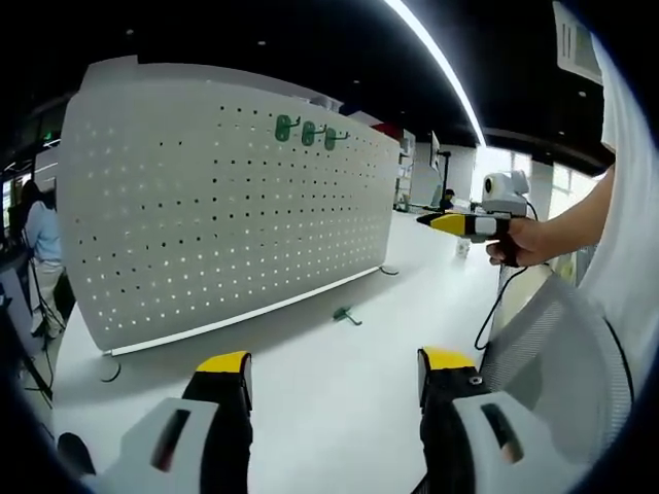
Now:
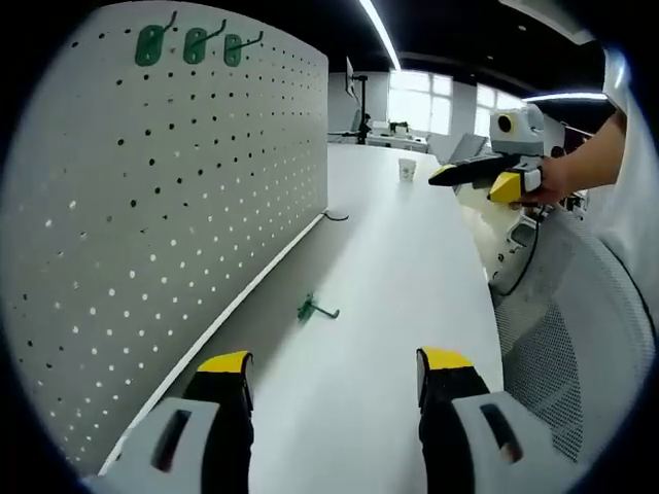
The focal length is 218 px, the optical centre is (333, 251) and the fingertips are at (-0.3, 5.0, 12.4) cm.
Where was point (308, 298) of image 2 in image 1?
[345, 309]
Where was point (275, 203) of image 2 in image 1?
[335, 247]
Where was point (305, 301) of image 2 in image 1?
[342, 309]
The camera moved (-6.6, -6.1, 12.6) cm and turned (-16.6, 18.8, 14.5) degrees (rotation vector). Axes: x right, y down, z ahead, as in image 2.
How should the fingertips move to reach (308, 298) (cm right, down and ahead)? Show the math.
Same point in image 1: (345, 309)
Lens distortion: small
With the camera's turn undone = (345, 309) rotated by (16.6, -18.8, -14.5) degrees = (279, 250)
Shift in y = 250 - 298 = -48 px
Pixels from centre = 250 - 251 = -1 px
Depth = (focal length * move down - pixels from centre * move ahead) / shift = (218 * (-6.1) - (-1) * 12.6) / (-48) = (-1329.8 - (-12.6)) / (-48) = -1317.2 / (-48) = 27.4 cm
Right of the camera ≈ -3.2 cm
Down from the camera ≈ 6.1 cm
From the fingertips = (right, down, depth) - fingertips = (-3.2, 6.1, 27.4) - (-0.3, 5.0, 12.4) = (-2.9, 1.1, 15.0) cm
Is that point where the fingertips would close? no
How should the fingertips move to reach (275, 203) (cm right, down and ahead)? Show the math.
Same point in image 1: (335, 247)
Lens distortion: too large to triangulate
Depth ≈ 31.2 cm
Right of the camera ≈ -8.6 cm
Down from the camera ≈ -7.2 cm
From the fingertips = (right, down, depth) - fingertips = (-8.6, -7.2, 31.2) - (-0.3, 5.0, 12.4) = (-8.3, -12.2, 18.8) cm
Is that point where the fingertips would close? no
